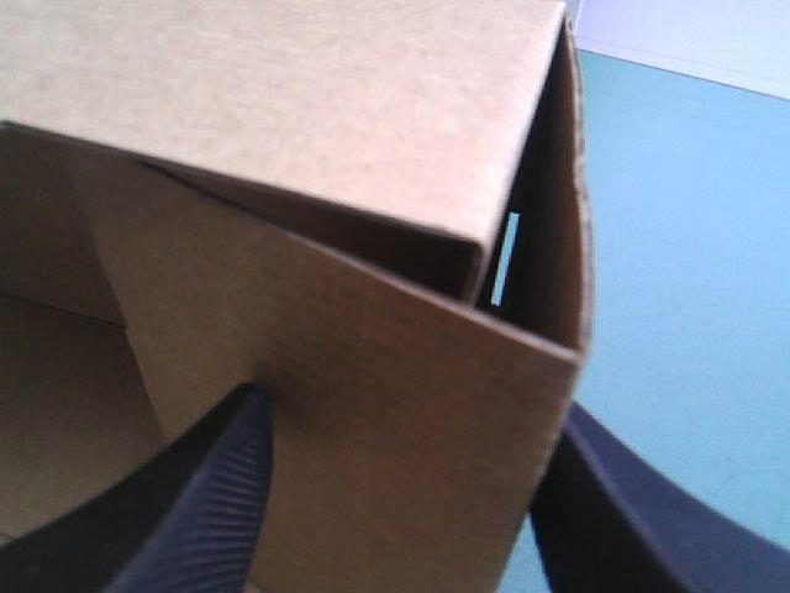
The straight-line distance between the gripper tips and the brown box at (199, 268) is 5 centimeters.
